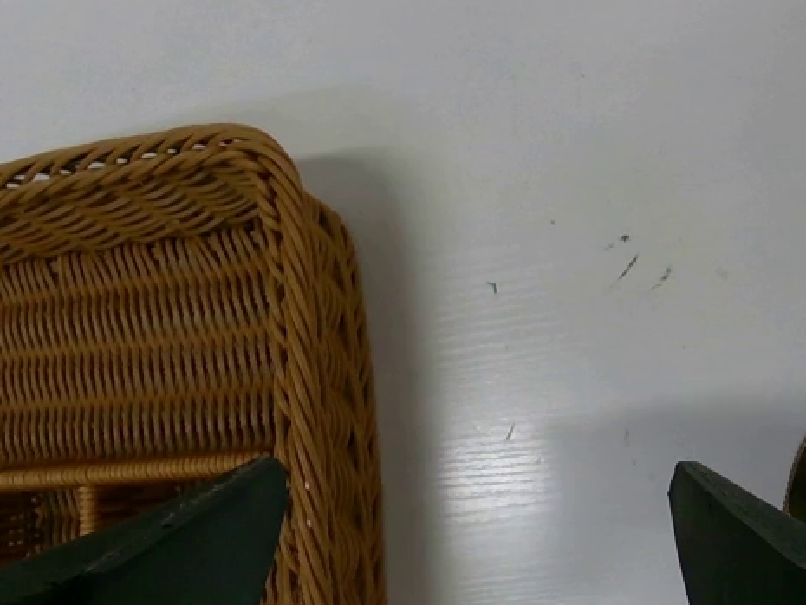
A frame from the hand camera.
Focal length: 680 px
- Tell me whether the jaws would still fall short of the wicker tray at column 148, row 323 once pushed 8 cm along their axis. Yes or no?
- Yes.
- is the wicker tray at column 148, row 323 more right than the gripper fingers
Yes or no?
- No.
